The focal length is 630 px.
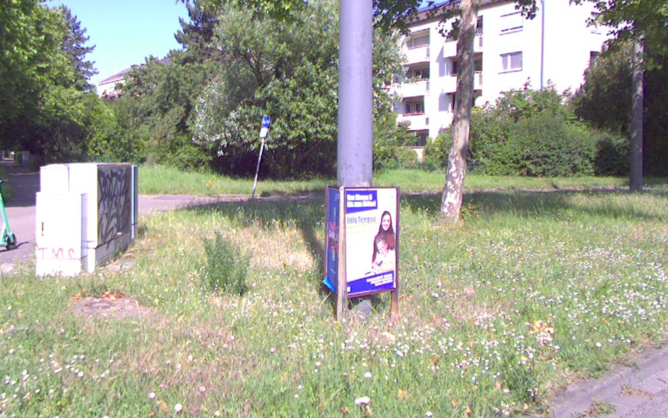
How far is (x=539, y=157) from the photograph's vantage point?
122 feet

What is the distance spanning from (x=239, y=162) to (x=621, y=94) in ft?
82.4

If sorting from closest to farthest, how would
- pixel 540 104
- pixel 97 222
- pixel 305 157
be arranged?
pixel 97 222
pixel 305 157
pixel 540 104

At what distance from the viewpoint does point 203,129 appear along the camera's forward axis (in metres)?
29.8

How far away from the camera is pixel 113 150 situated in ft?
125

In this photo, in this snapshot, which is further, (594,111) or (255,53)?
(594,111)

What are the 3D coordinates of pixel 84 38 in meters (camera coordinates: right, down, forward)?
(-27.70, -18.25, 66.04)

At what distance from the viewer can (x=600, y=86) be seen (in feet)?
140

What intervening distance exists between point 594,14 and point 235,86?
46.3ft

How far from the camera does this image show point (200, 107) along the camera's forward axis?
96.7ft

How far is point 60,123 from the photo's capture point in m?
40.7

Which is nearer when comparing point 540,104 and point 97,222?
point 97,222

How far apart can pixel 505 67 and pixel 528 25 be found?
129 inches

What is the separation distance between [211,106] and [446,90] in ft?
96.8

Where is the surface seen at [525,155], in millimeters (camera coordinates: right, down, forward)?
(10249, -2898, 37008)

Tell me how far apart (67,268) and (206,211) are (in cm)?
686

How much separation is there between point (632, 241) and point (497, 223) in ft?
7.86

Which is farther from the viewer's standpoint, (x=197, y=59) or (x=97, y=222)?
(x=197, y=59)

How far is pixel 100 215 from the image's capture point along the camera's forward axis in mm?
8243

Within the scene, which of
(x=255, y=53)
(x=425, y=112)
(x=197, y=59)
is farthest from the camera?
(x=425, y=112)

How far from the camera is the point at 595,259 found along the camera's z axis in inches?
348

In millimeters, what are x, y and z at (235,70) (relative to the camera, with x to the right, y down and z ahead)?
(-4548, -6128, 28559)

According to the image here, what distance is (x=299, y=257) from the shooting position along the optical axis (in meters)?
8.46
